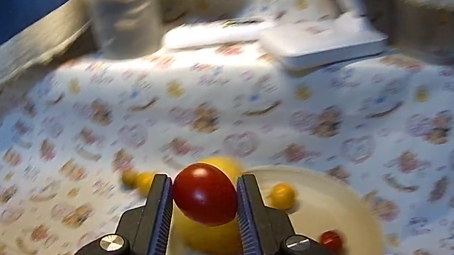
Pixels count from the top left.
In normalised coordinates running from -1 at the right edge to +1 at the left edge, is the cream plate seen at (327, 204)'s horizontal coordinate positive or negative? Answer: Negative
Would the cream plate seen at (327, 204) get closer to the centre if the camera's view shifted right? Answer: Yes
